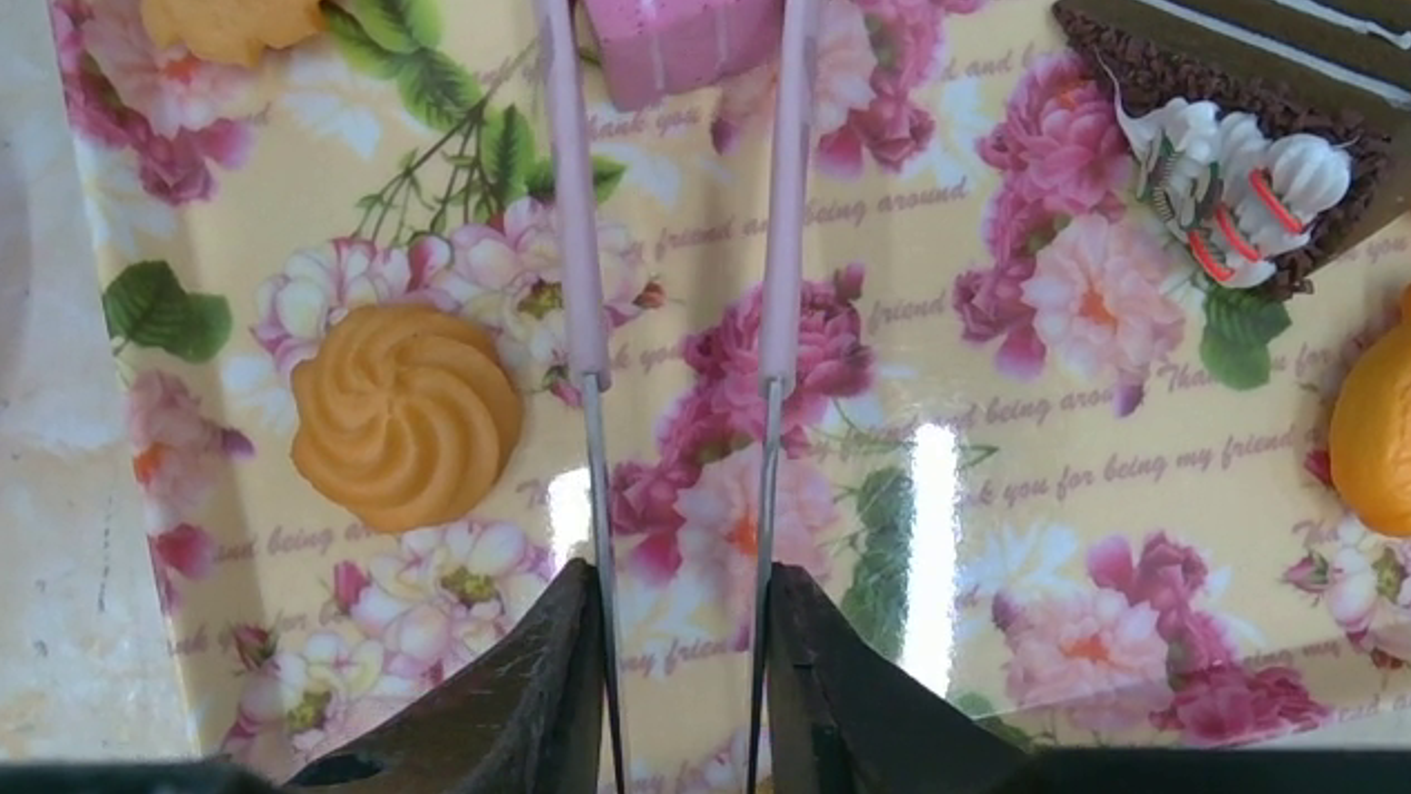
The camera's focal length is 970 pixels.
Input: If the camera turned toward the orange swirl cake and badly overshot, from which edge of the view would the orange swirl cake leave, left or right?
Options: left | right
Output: right
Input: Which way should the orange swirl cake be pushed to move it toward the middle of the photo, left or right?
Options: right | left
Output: right
